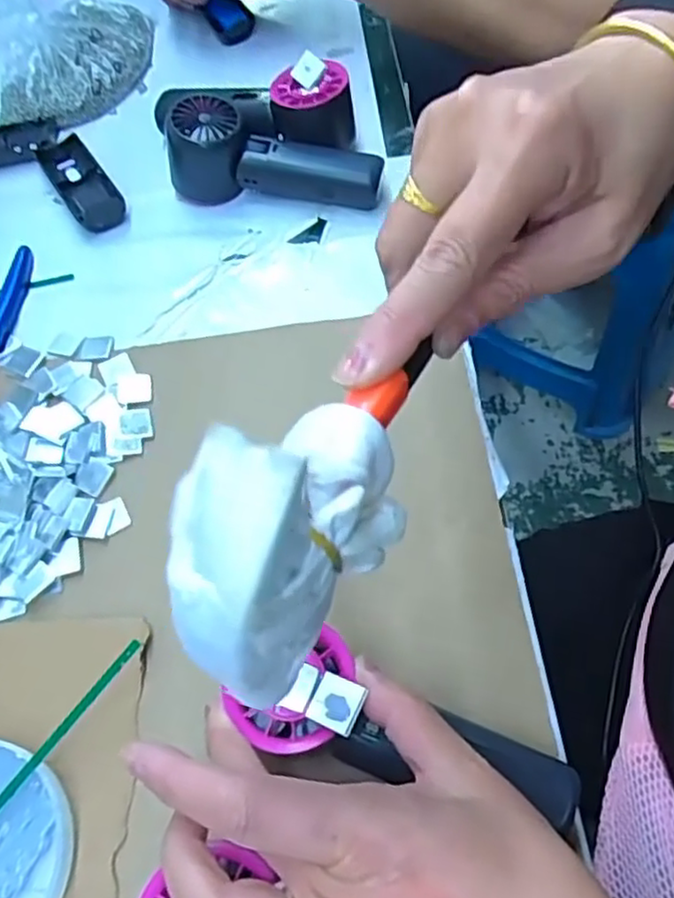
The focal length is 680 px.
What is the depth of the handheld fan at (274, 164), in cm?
49.1
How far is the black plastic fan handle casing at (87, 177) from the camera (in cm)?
52.2
